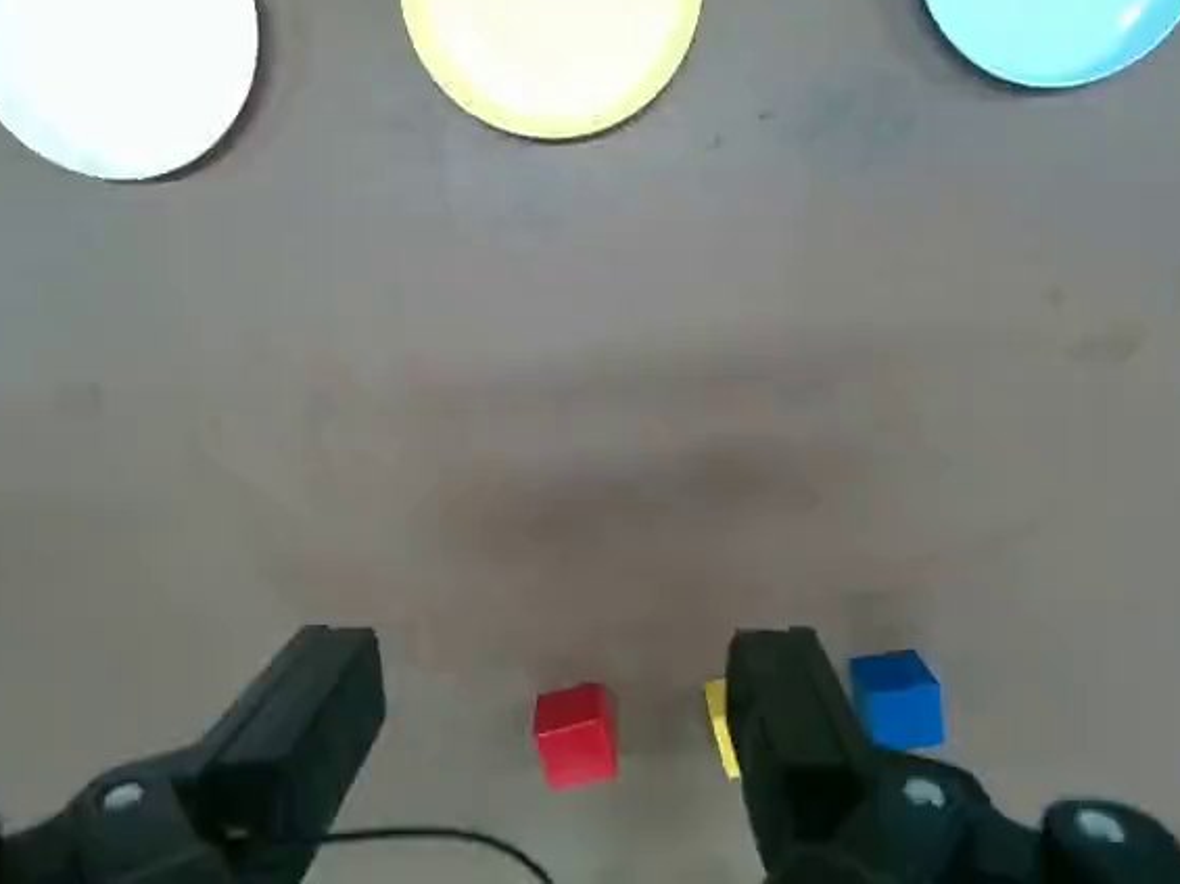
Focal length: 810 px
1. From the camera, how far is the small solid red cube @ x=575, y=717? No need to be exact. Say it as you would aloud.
five hundred sixty-five millimetres
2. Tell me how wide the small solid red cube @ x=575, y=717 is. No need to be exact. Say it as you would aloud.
fifty-five millimetres
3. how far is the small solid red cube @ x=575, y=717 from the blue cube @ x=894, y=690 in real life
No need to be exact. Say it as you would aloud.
two hundred twenty-three millimetres
